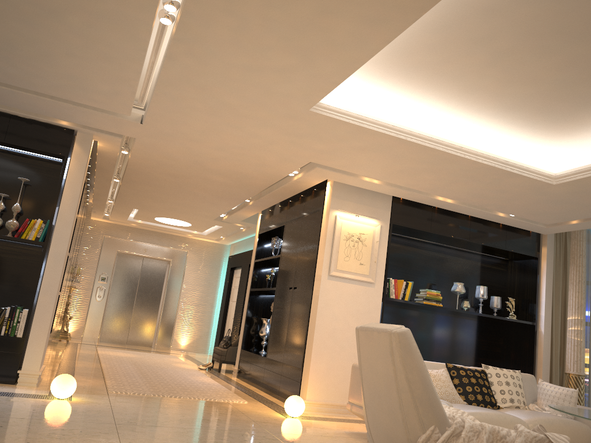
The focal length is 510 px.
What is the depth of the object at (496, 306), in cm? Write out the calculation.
Endpoints: (496, 296), (495, 315)
Physical size ≈ 28.0 cm
Apparent size = √((496 − 495)² + (315 − 296)²) = 19 px
Depth = focal length × physical size ÷ apparent size = 510 × 28.0 ÷ 19 = 751.6 cm
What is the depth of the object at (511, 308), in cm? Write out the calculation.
Endpoints: (509, 297), (511, 319)
Physical size ≈ 30.0 cm
Apparent size = √((511 − 509)² + (319 − 297)²) = 22 px
Depth = focal length × physical size ÷ apparent size = 510 × 30.0 ÷ 22 = 695.5 cm
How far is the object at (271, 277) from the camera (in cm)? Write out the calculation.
Endpoints: (273, 267), (266, 287)
Physical size ≈ 33.2 cm
Apparent size = √((273 − 266)² + (287 − 267)²) = 21 px
Depth = focal length × physical size ÷ apparent size = 510 × 33.2 ÷ 21 = 806.3 cm
